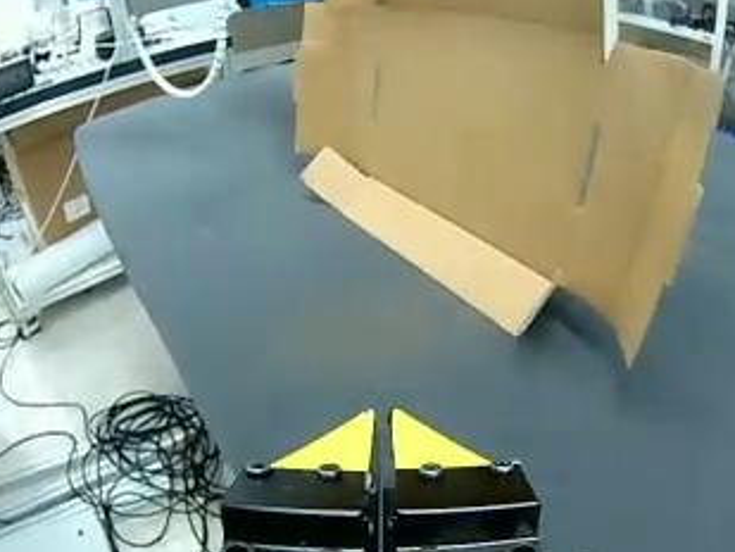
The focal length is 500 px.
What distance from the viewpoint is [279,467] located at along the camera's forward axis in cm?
9.2

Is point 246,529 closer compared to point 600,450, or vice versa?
point 246,529

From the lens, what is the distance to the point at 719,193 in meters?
0.402

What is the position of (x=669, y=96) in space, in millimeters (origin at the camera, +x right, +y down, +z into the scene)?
(132, -77, 180)

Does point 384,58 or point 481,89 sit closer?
point 481,89

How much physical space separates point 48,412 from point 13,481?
0.244 m

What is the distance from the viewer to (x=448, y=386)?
24.3 cm

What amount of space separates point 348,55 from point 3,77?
1.278 metres

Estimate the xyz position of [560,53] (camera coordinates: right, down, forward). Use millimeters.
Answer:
(99, -114, 226)

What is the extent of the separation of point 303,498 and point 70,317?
1662 mm

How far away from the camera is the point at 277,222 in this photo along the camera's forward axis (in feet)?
1.269

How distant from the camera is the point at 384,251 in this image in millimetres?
347

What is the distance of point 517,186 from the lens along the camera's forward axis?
0.276m

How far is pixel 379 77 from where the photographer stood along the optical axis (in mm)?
351

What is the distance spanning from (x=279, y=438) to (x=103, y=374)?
1.243 meters

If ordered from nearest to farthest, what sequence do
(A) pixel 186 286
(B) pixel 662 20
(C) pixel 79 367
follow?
(A) pixel 186 286 < (C) pixel 79 367 < (B) pixel 662 20

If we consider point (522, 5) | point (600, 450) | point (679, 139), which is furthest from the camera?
point (522, 5)

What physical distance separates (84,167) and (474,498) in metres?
0.588

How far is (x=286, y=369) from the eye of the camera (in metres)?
0.258

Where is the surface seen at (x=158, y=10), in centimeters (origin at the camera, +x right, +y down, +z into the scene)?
(-123.2, -150.7, 242.4)

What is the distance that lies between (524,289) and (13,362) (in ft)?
5.179

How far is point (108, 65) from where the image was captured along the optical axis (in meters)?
1.195
